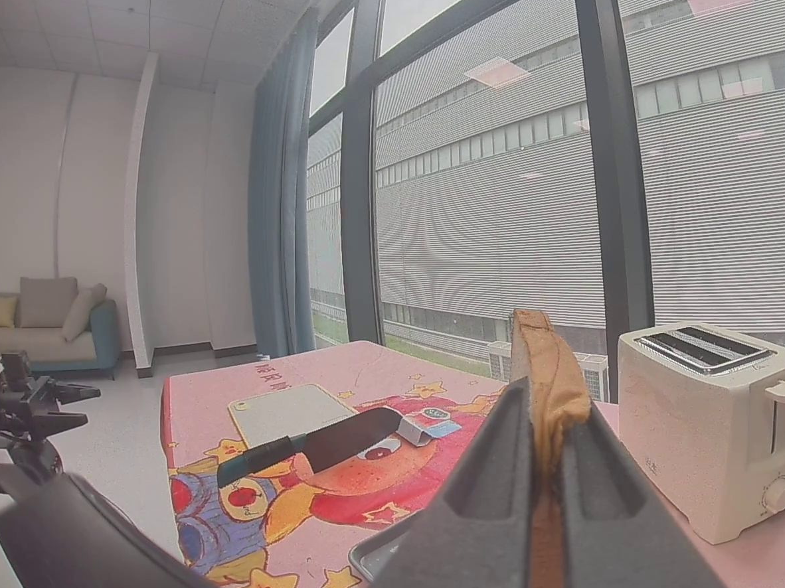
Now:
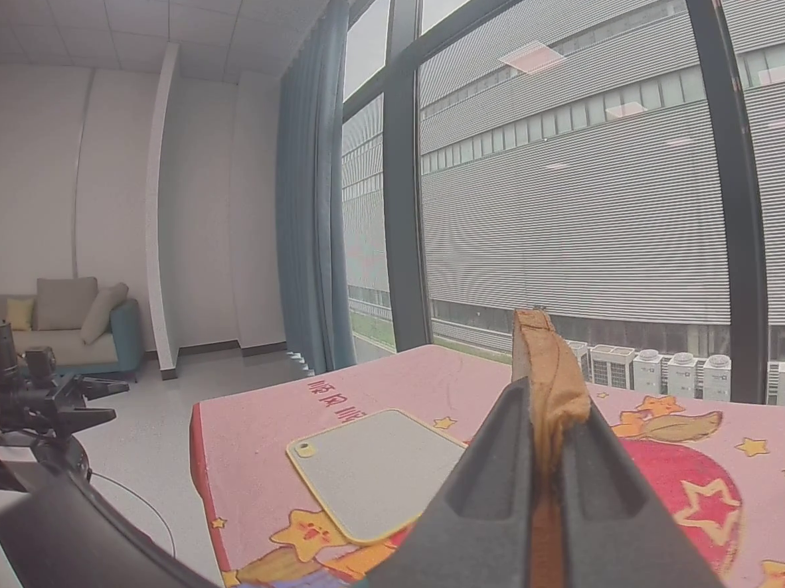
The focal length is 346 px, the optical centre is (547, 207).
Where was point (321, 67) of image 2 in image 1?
[290, 82]
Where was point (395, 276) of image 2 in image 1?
[349, 281]
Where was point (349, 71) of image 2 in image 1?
[315, 87]
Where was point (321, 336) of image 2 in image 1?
[285, 336]
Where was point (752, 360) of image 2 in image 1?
hidden
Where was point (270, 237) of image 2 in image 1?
[242, 241]
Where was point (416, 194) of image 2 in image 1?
[370, 206]
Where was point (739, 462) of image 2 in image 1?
hidden
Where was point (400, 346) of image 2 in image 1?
[346, 343]
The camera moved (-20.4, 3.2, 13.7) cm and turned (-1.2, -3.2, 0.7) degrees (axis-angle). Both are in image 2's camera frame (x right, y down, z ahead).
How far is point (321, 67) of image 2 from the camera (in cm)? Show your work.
In image 1: (290, 82)
Lens distortion: too large to triangulate
Estimated depth: about 193.7 cm
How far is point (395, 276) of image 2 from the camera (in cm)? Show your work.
In image 1: (349, 281)
Lens distortion: too large to triangulate
Estimated depth: about 152.6 cm
